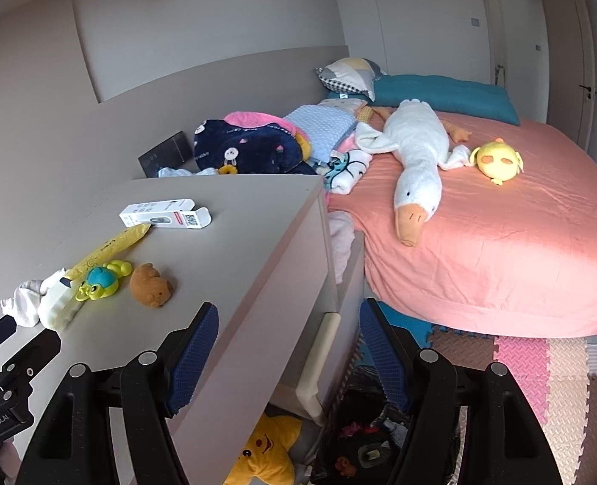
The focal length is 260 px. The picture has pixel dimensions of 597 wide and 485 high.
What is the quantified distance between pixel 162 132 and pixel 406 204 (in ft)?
2.24

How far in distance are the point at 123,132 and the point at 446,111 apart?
5.733 feet

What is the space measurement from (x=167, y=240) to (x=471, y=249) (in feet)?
2.34

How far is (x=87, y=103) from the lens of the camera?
1.217ft

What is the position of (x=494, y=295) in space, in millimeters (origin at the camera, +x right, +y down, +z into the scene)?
(621, 169, 638)

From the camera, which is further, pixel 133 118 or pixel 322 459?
pixel 133 118

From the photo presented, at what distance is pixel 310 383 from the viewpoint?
1.430ft

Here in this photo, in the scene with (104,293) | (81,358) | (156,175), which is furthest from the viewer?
(156,175)

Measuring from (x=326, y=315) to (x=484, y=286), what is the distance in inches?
20.45

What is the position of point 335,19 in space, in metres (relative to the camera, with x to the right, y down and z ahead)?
(0.373, -2.094, 1.762)

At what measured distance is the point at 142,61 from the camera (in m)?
0.47

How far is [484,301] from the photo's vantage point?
2.196 ft

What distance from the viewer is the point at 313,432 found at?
27.04 inches

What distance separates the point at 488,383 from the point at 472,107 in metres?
1.85

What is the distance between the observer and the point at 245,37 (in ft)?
2.65

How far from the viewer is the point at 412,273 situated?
0.72 meters

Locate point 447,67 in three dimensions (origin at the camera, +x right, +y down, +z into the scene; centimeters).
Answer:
(153.8, -177.2, 187.4)

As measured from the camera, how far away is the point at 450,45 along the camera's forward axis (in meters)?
1.70

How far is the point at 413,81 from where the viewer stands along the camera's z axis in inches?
54.91

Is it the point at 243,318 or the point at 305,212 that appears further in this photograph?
the point at 305,212

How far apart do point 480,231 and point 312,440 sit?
814mm

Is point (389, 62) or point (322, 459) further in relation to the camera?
point (389, 62)

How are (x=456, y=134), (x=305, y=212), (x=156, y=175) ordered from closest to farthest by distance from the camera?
(x=305, y=212) → (x=156, y=175) → (x=456, y=134)
